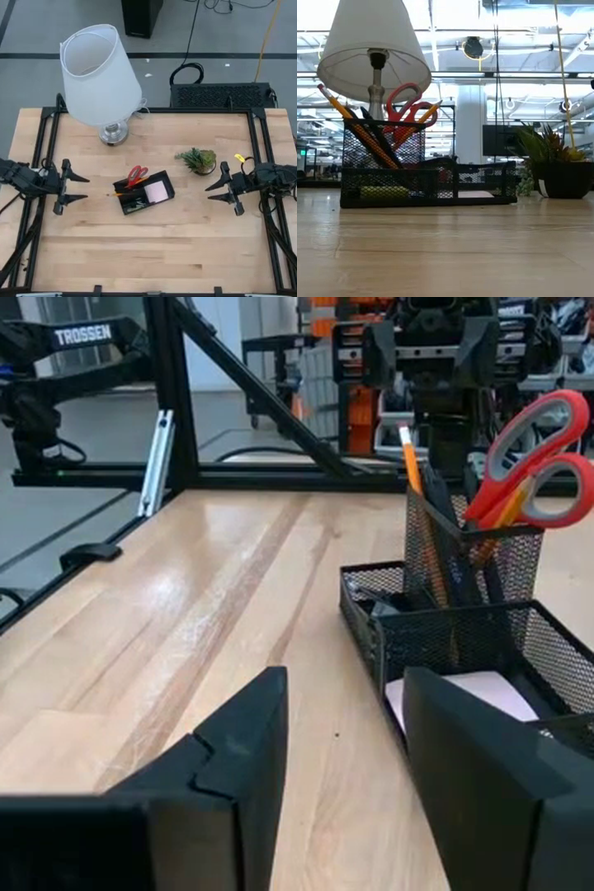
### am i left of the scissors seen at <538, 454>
Yes.

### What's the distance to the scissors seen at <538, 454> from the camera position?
It's about 11.3 inches away.

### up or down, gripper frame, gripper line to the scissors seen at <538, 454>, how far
Approximately 1.1 inches up.

